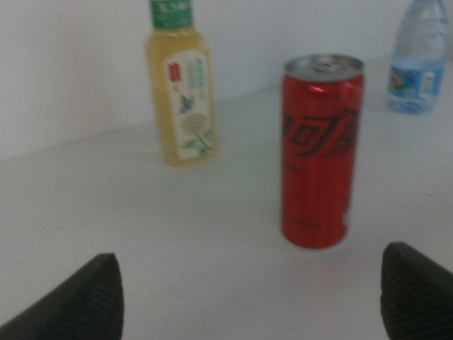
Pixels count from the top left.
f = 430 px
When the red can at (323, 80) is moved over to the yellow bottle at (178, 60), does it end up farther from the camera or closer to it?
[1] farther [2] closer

1

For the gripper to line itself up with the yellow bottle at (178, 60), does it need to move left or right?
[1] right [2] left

2

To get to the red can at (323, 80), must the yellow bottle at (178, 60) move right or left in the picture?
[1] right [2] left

1

